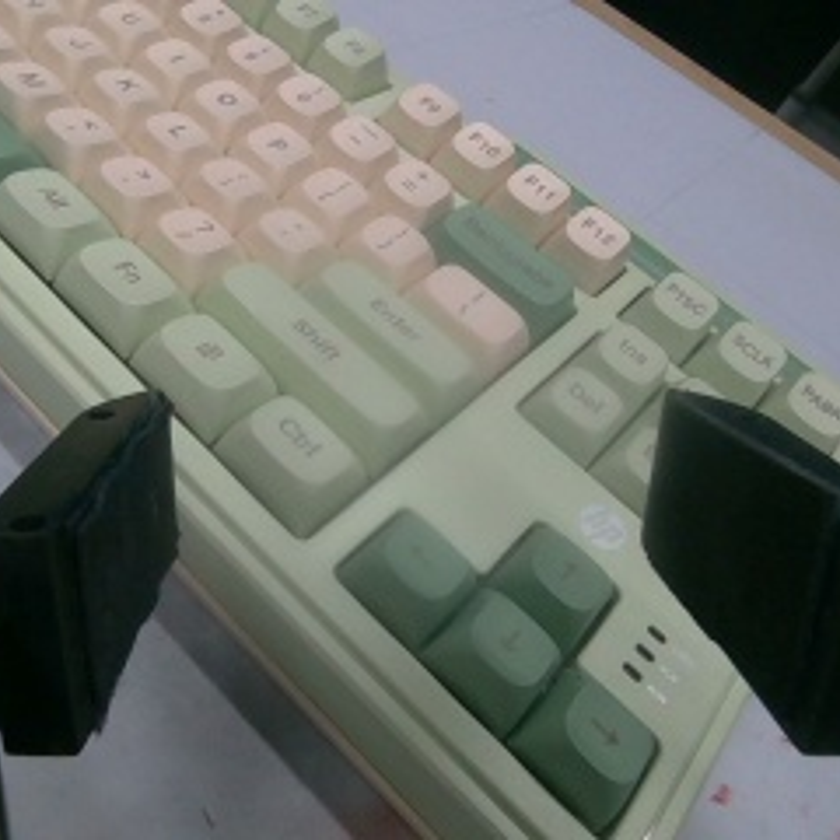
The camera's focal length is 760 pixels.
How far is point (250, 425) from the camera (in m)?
0.13
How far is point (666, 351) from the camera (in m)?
0.18
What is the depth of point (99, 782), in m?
0.12
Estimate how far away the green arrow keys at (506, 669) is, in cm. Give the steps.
Physical size ≈ 1.7 cm
Edges: (456, 619), (535, 698)
Size in pixels = √((535 - 456)² + (698 - 619)²) = 112 px
Depth = focal length · physical size / size in pixels = 760 · 1.7 / 112 = 11.5 cm
